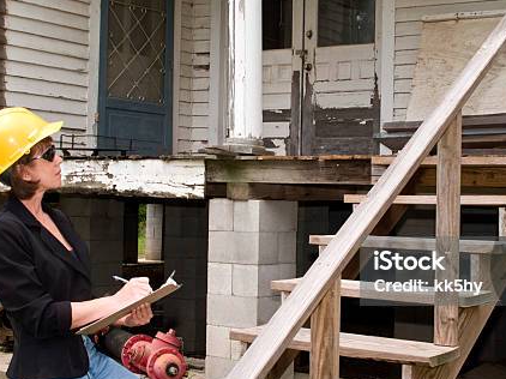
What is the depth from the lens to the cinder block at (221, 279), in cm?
650.8
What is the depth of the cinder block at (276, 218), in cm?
644.5
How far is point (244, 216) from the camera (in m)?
6.355
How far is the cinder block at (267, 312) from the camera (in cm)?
640.6
